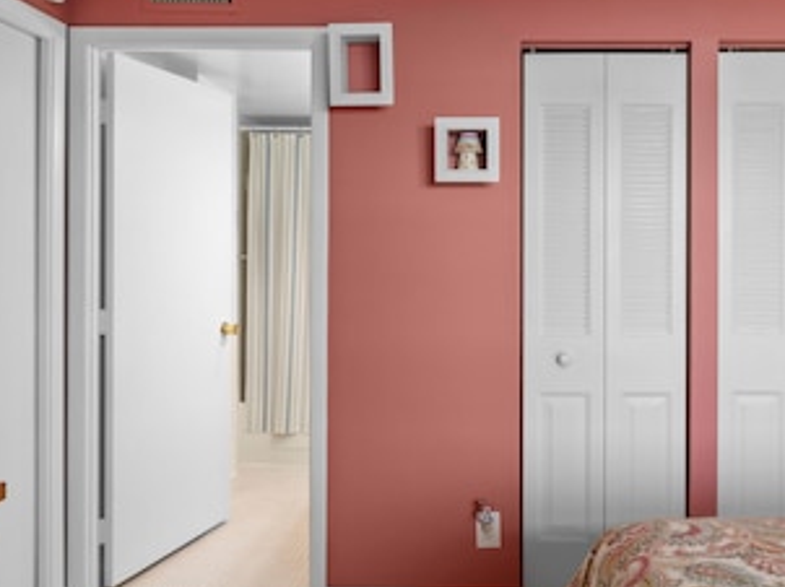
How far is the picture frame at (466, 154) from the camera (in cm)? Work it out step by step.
Edges: (433, 150), (499, 150)
True size ≈ 24.7 cm
Size in the image = 499 - 433 = 66 px
Focal length ≈ 860 px
Depth = focal length × true size / size in the image = 860 × 24.7 / 66 = 321.8 cm
